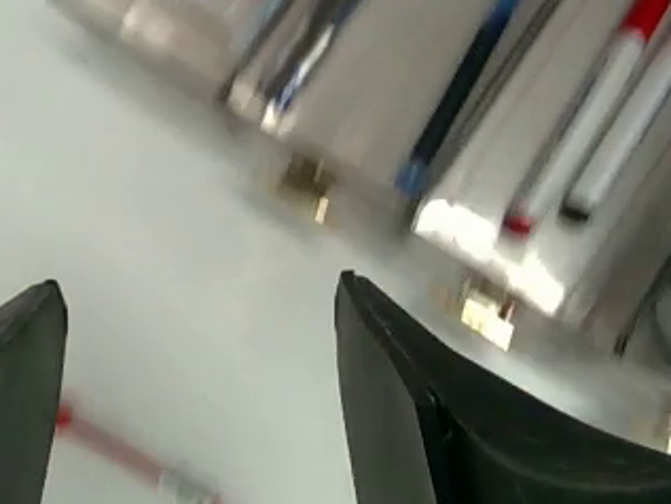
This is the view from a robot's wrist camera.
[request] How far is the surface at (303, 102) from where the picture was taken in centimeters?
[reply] About 35.1 cm.
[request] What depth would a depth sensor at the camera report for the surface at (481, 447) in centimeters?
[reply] Looks like 7.8 cm.
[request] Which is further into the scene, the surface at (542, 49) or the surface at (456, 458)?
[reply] Farther: the surface at (542, 49)
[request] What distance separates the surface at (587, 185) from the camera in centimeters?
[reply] 33.1 cm or so.
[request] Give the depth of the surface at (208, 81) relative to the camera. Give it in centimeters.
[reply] It's 34.7 cm away.
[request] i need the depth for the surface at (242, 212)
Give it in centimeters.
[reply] About 35.1 cm from the camera.
